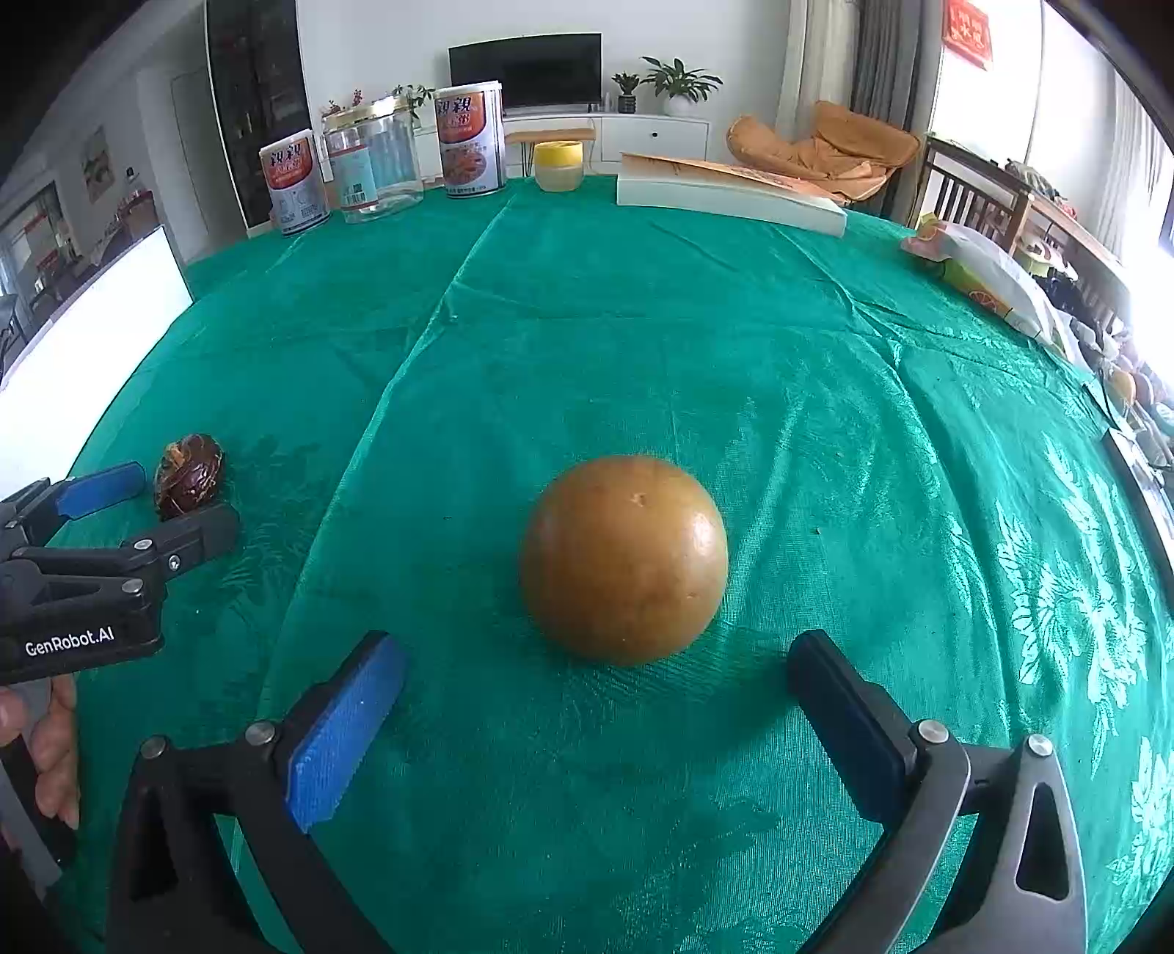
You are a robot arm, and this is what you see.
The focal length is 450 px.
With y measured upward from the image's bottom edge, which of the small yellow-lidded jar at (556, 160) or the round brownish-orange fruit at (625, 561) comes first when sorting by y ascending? the round brownish-orange fruit
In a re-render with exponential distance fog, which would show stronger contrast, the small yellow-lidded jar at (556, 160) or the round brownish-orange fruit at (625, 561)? the round brownish-orange fruit
